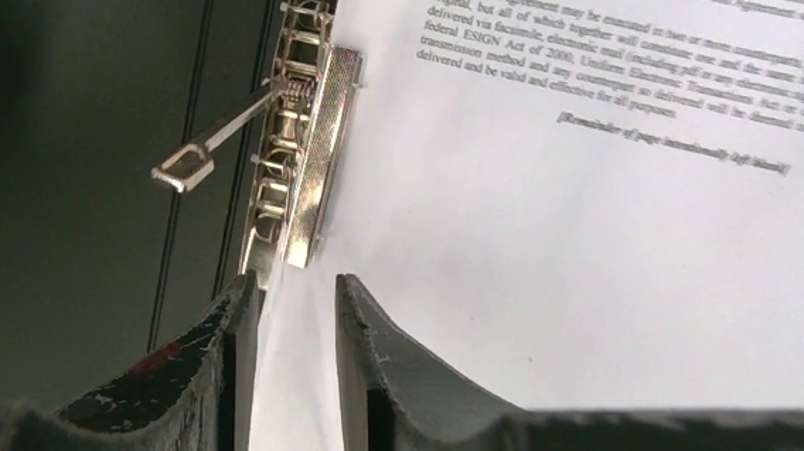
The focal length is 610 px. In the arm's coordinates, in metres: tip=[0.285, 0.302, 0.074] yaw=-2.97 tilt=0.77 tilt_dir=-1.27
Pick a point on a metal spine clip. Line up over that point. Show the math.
Metal spine clip: pixel (300, 98)
Going straight down, the gripper lands at: (317, 246)
Offset right in the picture ≈ -0.005 m
Offset up in the picture ≈ 0.047 m
Picture right, in the arm's axes = (cos(yaw), sin(yaw)) = (cos(-2.97), sin(-2.97)) = (-0.985, -0.171)
Picture up, in the arm's axes = (-sin(yaw), cos(yaw)) = (0.171, -0.985)
Move = offset right × picture right + offset up × picture up = -0.005 × (-0.985, -0.171) + 0.047 × (0.171, -0.985) = (0.013, -0.045) m
New position = tip + move = (0.285, 0.302) + (0.013, -0.045) = (0.298, 0.257) m
Length of the move = √(0.013² + (-0.045)²) = 0.047 m
Lined up to begin with (within 0.02 m)? 0.047 ≥ 0.02, so no
